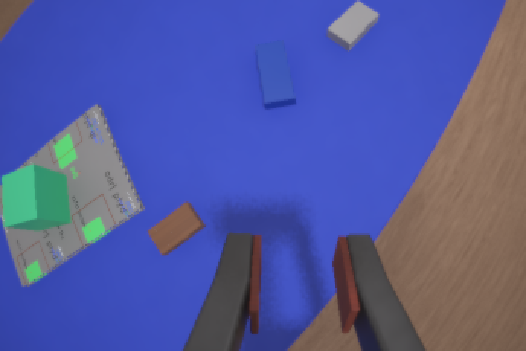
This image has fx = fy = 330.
How far are the fingers' ends from the block at (176, 228)? (in centimeters) Roughly is fine. Reply in plain English. Approximately 18 cm.
Closer to the TCP: the block at (35, 199) or the block at (275, 75)? Reply in plain English. Closest is the block at (275, 75).
How far would the fingers have to move in a straight line to touch the block at (352, 25)? (in centimeters) Roughly is fine. Reply in plain English. 25 cm.
What's the forward offset of the book from the fingertips along the tool axis? (in centimeters) Roughly is fine. Reply in plain English. That'd be 14 cm.
Looking at the image, how far left or right of the fingertips is the book? (in centimeters) Roughly is fine. Reply in plain English. I'd say 18 cm to the left.
Can you see if the surface at (438, 104) is left of the fingertips? no
Find which of the surface at (130, 151) and the surface at (316, 142) is closer to the robot's fingertips. Reply in plain English. I'd say the surface at (316, 142).
What's the along-axis gap between the gripper tips and the surface at (438, 104)? (in centimeters) Roughly is fine. Reply in plain English. The surface at (438, 104): 18 cm.
